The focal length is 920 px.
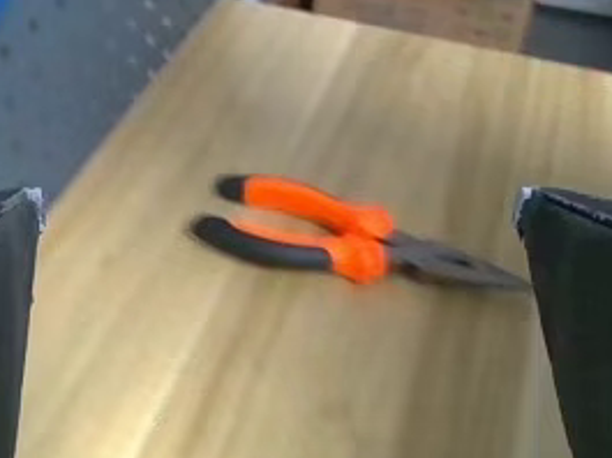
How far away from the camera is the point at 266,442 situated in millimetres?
374

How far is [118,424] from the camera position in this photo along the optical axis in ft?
1.214

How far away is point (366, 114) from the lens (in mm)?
551

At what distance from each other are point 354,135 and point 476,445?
0.690ft

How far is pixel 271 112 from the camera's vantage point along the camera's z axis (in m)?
0.540

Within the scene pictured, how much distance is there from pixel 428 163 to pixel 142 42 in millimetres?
178

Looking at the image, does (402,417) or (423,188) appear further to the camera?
(423,188)

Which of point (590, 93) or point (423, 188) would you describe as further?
point (590, 93)

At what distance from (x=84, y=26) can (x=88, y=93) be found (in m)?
0.040

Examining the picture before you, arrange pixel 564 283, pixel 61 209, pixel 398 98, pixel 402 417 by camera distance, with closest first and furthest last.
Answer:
pixel 564 283 < pixel 402 417 < pixel 61 209 < pixel 398 98

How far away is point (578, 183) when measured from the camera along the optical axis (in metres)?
0.518

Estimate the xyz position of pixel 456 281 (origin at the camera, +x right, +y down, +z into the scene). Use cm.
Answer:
(7.0, 2.4, 44.5)

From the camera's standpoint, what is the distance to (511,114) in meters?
0.567

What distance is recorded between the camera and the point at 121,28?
48.4 cm

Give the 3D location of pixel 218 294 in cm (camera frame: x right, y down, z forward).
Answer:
(-4.1, 3.0, 42.8)

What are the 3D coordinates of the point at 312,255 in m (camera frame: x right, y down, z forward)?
(0.003, 0.012, 0.442)

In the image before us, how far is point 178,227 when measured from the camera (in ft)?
1.501

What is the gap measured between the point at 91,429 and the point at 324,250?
5.52 inches

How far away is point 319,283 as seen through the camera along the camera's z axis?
0.441 m

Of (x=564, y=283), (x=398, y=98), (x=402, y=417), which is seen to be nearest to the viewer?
(x=564, y=283)

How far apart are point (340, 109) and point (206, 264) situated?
15.6cm

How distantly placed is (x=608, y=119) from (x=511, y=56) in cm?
8.1
